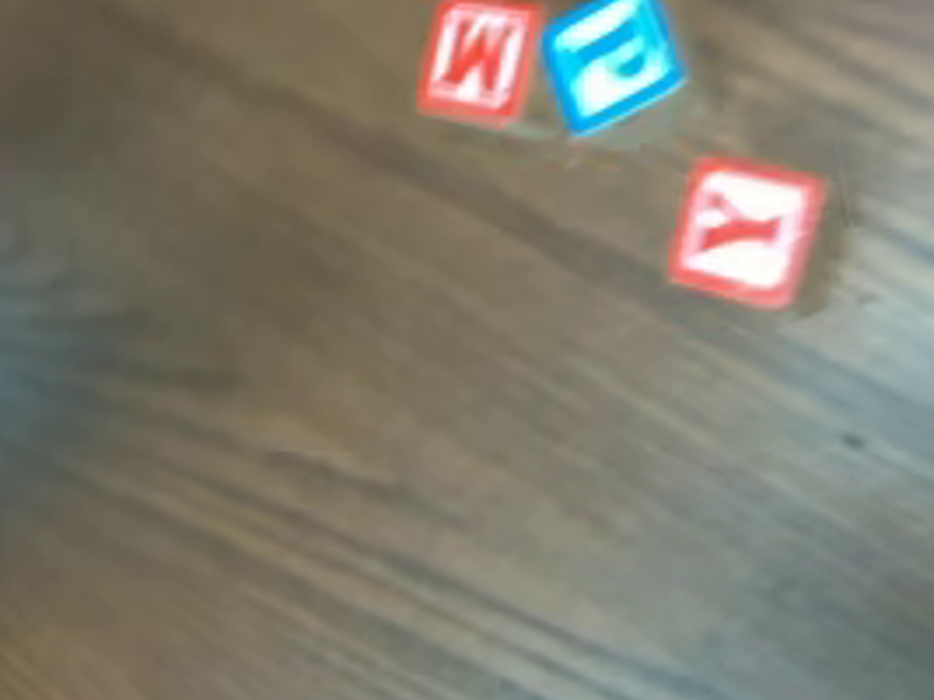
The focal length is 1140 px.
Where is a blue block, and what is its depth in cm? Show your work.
Pixel: (613, 54)
Edges: (555, 86), (671, 28)
Apparent size = √((671 - 555)² + (86 - 28)²) = 130 px
Real size ≈ 3.1 cm
Depth = focal length × real size / apparent size = 1140 × 3.1 / 130 = 27.2 cm
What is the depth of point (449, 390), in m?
0.333
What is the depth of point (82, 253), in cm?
40.3
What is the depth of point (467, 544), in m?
0.333
